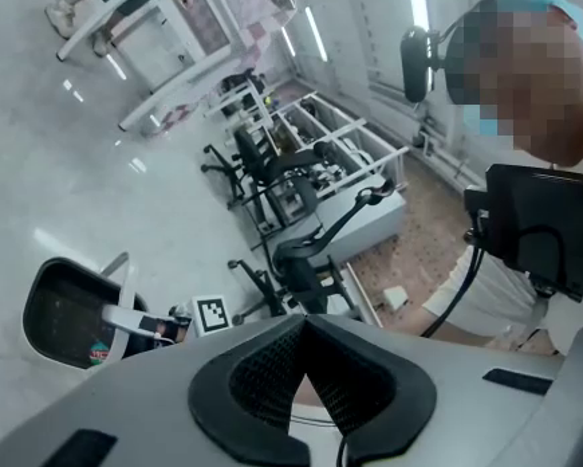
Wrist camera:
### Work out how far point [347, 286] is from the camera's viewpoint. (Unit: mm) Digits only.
1625

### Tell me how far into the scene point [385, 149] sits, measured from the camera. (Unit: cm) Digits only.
218

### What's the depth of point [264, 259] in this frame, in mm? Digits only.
1918

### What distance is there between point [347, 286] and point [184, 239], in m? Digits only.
1.27

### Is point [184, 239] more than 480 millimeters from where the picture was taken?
yes

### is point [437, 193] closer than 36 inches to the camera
no

